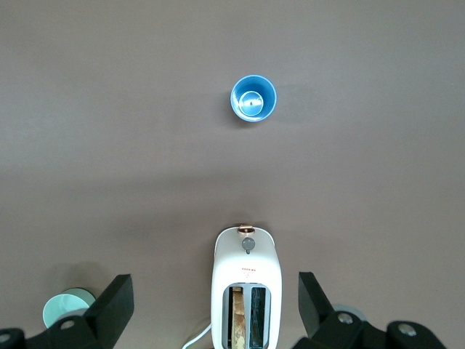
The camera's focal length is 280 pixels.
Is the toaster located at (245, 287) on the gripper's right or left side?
That's right.
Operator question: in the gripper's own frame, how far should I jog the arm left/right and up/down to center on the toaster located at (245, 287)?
Shift 3.4 centimeters to the right and 17.3 centimeters down.
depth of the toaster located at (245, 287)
49.1 centimeters from the camera.
